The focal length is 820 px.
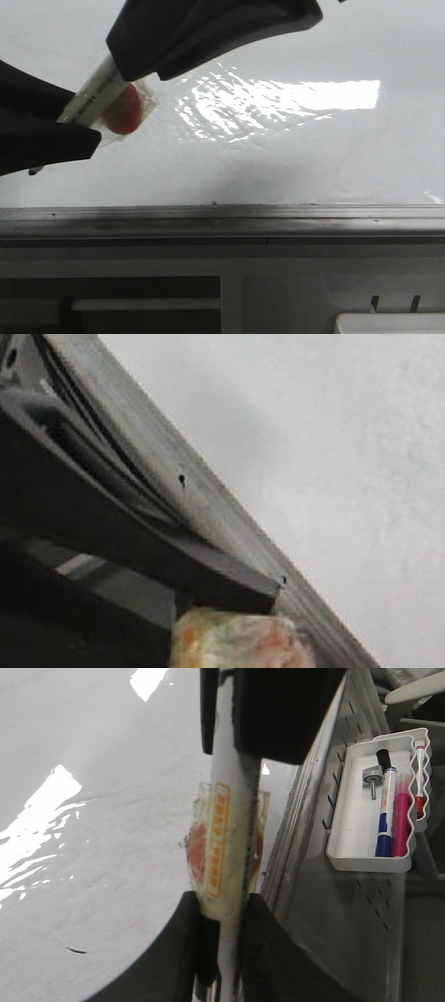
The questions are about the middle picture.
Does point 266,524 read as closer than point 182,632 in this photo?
No

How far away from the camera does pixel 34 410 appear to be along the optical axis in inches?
6.72

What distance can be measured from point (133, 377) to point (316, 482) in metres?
0.107

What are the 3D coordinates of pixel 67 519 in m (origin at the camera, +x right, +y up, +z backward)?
(-0.030, -0.004, -0.159)

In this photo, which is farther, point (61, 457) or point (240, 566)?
point (240, 566)

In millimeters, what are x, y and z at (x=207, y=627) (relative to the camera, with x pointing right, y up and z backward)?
(-3, -23, -146)

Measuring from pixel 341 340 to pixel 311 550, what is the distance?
67mm

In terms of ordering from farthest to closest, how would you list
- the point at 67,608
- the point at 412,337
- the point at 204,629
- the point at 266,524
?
the point at 266,524, the point at 412,337, the point at 67,608, the point at 204,629

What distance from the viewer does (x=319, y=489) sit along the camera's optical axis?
0.871 ft

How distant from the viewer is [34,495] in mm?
157

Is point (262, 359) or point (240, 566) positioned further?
point (262, 359)

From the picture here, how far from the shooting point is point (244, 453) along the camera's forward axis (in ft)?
0.956

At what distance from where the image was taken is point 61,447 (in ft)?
0.573

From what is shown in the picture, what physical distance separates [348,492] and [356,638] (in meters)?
0.045

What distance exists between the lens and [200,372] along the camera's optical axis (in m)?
0.310

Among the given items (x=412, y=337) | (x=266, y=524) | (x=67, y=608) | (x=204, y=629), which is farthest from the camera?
(x=266, y=524)

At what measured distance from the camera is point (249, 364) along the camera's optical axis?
292mm

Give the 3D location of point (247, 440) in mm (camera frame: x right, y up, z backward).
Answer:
(9, 21, -290)

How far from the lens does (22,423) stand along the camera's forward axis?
0.157 m

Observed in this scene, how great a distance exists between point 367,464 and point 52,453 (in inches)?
4.83

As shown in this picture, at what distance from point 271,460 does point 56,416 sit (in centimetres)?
11.5

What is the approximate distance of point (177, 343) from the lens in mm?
322
